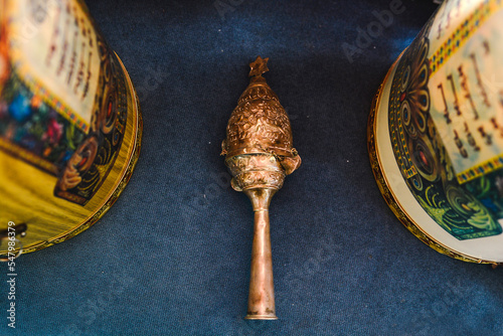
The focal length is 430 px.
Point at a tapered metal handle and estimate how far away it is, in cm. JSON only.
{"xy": [261, 261], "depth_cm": 36.1}
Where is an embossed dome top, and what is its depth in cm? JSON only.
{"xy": [259, 120], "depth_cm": 36.0}
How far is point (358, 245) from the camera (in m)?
0.408
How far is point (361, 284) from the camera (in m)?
0.401
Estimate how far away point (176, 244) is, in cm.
40.4
